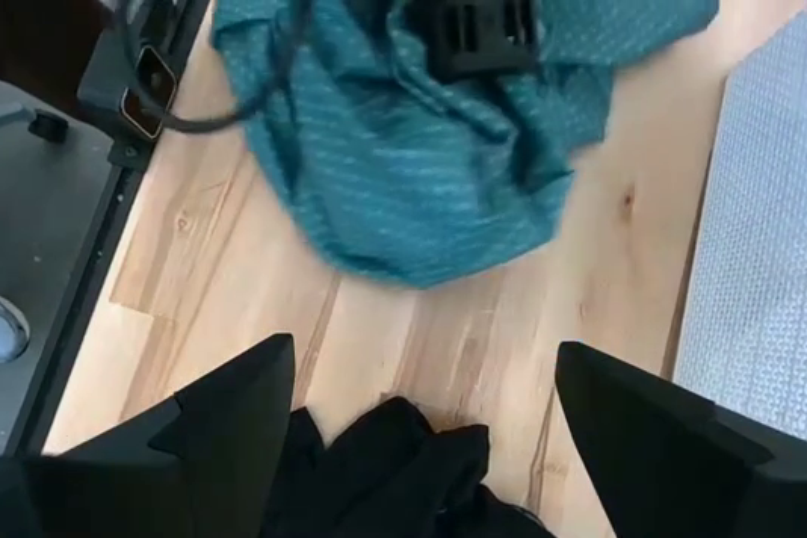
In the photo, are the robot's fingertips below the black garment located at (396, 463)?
No.
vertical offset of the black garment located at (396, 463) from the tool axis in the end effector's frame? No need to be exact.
Down 15 centimetres.
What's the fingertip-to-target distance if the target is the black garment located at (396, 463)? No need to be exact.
21 centimetres.
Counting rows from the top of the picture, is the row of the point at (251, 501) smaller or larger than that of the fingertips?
Larger.
